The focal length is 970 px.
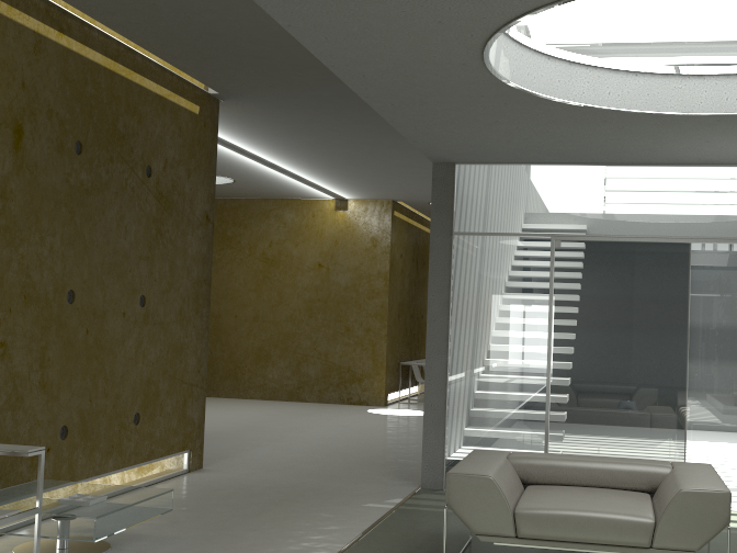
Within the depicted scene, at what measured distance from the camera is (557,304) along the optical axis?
25.5 feet

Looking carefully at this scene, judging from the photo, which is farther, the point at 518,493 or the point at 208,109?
the point at 208,109

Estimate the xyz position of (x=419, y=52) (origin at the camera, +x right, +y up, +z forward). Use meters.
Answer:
(0.25, 1.11, 4.80)

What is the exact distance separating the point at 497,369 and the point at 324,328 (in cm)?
803

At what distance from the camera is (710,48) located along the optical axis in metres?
5.40

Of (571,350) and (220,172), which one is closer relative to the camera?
(571,350)

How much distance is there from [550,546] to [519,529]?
0.18 meters

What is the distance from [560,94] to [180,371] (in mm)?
4192

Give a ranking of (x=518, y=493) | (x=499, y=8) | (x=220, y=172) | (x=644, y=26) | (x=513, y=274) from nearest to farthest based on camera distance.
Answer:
(x=499, y=8) < (x=644, y=26) < (x=518, y=493) < (x=513, y=274) < (x=220, y=172)

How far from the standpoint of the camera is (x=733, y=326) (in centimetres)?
741

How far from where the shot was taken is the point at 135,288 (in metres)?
7.46

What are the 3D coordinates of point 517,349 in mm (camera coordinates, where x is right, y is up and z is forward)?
(1211, -594, 7862)

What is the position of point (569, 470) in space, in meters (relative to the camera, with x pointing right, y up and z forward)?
(1.20, -1.16, 5.74)

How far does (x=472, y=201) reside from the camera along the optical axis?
8016 millimetres

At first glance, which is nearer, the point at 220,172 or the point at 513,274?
the point at 513,274

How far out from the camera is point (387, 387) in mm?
15614

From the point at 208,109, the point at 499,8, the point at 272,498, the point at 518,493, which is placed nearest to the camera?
the point at 499,8

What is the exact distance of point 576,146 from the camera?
7.08 m

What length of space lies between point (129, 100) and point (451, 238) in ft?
8.97

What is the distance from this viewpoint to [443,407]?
7.99 meters

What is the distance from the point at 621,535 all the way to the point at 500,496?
650mm

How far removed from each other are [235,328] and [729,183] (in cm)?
1009

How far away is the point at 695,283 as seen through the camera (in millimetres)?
7497
